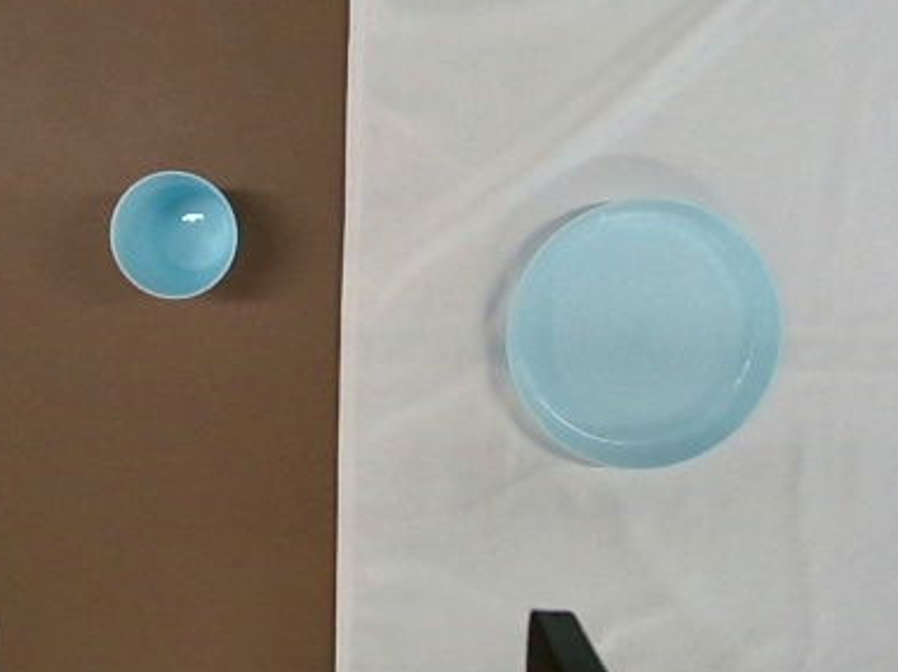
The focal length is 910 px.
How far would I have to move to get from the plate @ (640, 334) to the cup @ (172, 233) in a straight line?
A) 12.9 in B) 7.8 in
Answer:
A) 12.9 in
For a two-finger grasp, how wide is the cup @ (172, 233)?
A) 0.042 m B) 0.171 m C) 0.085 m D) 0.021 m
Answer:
C) 0.085 m
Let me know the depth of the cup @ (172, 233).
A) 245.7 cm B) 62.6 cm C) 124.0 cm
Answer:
B) 62.6 cm
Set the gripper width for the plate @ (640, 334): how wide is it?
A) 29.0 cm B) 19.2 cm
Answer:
B) 19.2 cm
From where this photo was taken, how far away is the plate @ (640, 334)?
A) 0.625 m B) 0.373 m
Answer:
A) 0.625 m
